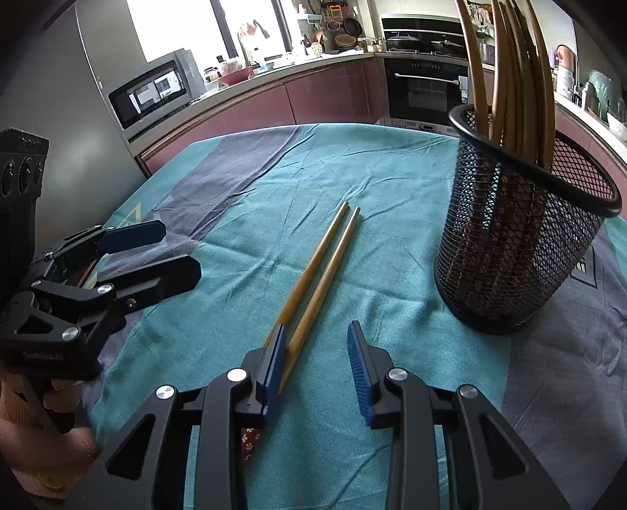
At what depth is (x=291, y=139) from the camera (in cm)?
28.5

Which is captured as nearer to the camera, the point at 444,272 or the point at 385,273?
the point at 444,272

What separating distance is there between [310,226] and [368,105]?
2.058 m

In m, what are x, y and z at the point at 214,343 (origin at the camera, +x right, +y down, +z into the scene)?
(-0.063, 0.045, 0.136)

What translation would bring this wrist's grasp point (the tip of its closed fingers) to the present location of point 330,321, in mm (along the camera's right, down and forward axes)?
(8, -9, 2)

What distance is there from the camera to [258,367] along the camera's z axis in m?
0.084

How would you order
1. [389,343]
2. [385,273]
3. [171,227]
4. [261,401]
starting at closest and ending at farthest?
[261,401], [389,343], [385,273], [171,227]

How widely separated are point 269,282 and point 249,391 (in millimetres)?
91

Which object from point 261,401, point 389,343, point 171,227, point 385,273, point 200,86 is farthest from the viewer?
point 200,86

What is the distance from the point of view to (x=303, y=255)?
165mm

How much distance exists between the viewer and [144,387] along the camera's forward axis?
121 millimetres

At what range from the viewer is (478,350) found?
100 mm

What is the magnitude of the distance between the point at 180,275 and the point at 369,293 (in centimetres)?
10.2

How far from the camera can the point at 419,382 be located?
71 mm

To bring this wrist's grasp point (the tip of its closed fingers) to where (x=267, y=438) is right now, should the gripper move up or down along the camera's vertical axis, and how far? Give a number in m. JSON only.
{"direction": "down", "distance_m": 0.046}

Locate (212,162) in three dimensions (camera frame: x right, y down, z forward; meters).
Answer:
(-0.157, -0.167, 0.318)

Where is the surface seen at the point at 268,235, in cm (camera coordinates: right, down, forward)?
(-3.6, -2.8, 18.5)

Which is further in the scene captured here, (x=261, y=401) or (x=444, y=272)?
(x=444, y=272)

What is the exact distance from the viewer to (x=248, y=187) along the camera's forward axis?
0.239 metres

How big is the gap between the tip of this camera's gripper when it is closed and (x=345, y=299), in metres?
0.027

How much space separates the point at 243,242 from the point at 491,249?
16.9 centimetres

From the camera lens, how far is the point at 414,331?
11.6cm

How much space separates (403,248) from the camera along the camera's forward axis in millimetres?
151

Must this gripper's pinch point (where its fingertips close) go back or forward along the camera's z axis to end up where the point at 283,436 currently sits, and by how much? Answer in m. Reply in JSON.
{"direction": "back", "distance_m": 0.033}

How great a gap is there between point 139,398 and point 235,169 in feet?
0.886

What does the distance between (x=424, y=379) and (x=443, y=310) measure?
40mm

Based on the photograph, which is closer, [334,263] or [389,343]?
[389,343]
